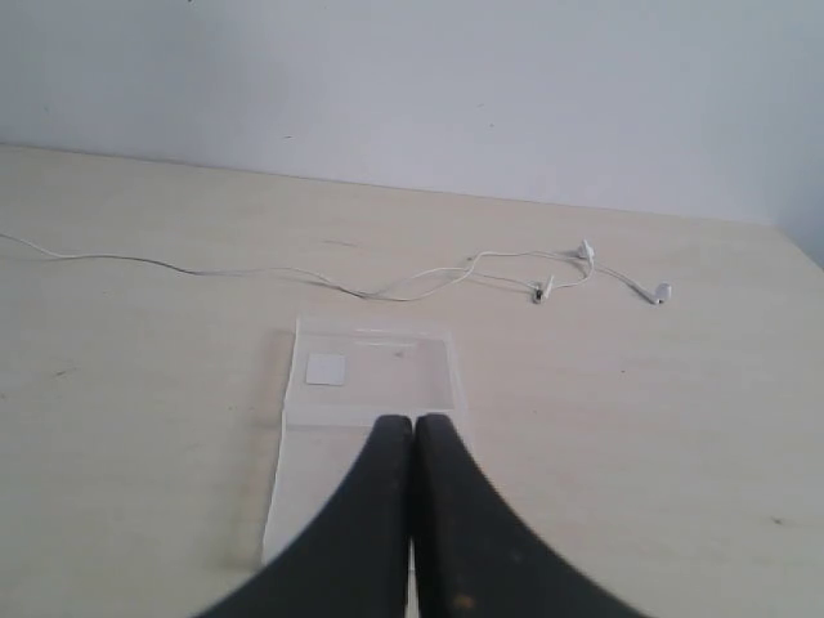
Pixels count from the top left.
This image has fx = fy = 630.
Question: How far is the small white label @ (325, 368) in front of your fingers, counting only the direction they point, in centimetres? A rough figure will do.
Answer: Projected onto the approach axis, the distance from the fingertips to the small white label @ (325, 368) comes to 28 centimetres.

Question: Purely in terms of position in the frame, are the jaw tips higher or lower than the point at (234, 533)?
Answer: In the frame, the jaw tips appear higher than the point at (234, 533).

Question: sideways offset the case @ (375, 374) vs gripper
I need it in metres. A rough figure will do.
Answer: For the fingers to line up with the case @ (375, 374), the hand should shift 0.02 metres left.

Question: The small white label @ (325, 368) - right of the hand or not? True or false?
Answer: False

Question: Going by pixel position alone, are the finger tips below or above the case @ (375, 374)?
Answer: In the picture, the finger tips are below the case @ (375, 374).

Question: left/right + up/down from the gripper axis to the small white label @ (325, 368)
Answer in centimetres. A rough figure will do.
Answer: The in-plane displacement from the gripper axis to the small white label @ (325, 368) amounts to 6 centimetres left and 13 centimetres down.

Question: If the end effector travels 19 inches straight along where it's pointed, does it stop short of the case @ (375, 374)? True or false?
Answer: False

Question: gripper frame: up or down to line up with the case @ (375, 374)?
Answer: For pointing at the case @ (375, 374), the required vertical shift in the gripper frame is down.

